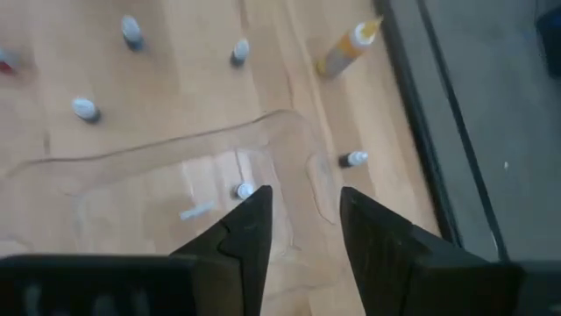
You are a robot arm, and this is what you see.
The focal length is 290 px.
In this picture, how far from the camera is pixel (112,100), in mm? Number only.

325

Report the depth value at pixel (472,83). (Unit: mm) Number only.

1748

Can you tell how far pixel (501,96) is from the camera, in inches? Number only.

72

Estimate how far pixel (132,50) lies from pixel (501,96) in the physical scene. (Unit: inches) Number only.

87

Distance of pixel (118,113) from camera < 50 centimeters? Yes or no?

yes

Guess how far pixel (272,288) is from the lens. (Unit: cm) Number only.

35

